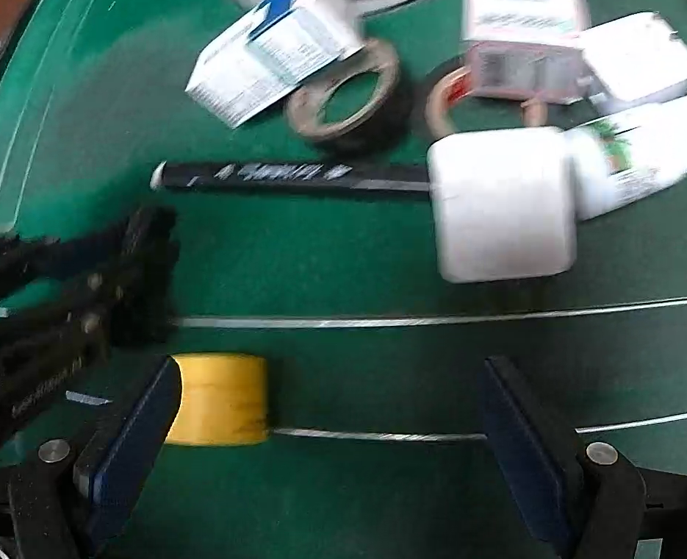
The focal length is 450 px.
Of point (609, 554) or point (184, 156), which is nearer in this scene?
point (609, 554)

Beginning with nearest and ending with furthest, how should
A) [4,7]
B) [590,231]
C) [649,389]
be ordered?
[649,389]
[590,231]
[4,7]

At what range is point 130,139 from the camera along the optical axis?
24.6 cm

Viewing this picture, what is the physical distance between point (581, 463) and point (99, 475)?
0.086m

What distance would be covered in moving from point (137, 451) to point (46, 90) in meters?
0.360

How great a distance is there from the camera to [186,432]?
147mm

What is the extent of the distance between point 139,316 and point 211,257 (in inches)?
1.81

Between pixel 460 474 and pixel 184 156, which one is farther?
pixel 184 156

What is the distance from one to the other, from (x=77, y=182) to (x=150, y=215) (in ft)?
0.321

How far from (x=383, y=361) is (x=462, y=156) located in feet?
0.269

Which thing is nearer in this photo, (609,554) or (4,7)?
(609,554)

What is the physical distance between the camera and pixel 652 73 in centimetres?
14.0

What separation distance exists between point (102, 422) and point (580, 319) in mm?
158

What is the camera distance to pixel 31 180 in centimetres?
27.3

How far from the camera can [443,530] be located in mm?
152

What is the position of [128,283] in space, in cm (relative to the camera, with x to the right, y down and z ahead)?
(-9.2, 0.3, 18.0)

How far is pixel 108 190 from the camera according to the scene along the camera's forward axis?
24.1 centimetres

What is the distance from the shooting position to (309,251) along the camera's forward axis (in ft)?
0.634

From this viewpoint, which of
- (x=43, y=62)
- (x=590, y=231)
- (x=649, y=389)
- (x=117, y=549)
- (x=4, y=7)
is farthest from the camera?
(x=4, y=7)

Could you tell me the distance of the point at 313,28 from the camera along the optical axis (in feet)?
0.532

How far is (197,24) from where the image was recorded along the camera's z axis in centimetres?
25.6

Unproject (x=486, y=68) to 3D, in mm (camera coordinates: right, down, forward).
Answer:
(55, -79, 153)

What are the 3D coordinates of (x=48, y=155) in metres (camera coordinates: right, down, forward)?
(-0.216, -0.088, 0.273)
